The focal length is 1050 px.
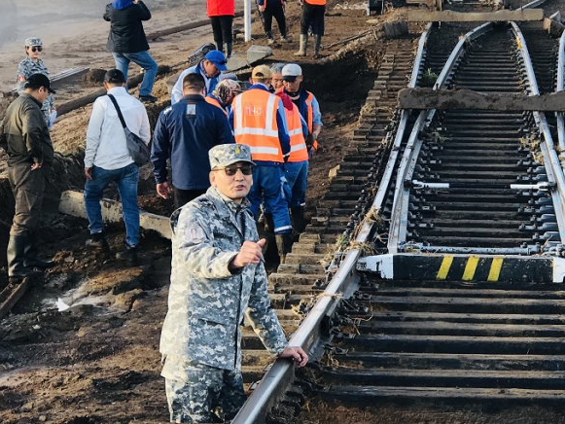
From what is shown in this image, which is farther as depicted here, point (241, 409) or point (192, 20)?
point (192, 20)

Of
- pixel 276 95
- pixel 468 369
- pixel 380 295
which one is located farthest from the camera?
pixel 276 95

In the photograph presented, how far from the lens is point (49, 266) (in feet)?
35.4

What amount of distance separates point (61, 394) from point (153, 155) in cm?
261

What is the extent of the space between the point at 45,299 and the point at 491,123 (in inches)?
212

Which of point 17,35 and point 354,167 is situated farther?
point 17,35

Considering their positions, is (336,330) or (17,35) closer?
(336,330)

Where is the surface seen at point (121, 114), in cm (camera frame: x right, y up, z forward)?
(-154, 94, 1025)

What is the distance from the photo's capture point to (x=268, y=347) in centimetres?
511

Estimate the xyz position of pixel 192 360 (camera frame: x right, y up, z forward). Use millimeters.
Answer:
(-413, -682, 4867)

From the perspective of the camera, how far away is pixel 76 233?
1174 cm

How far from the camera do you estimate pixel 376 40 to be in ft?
57.1

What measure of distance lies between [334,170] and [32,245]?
369 centimetres

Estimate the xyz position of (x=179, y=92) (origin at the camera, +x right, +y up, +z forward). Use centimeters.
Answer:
(-89, 103, 919)

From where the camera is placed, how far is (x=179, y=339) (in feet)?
16.1

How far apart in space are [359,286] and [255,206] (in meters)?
2.36

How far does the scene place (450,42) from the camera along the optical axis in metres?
17.2

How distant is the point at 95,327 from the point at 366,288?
304 cm

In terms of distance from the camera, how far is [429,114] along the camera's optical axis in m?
12.1

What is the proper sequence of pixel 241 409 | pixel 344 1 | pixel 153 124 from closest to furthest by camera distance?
pixel 241 409, pixel 153 124, pixel 344 1

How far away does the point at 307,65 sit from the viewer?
17.3 meters

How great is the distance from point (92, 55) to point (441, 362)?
22785mm

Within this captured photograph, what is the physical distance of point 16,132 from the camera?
10.1 metres
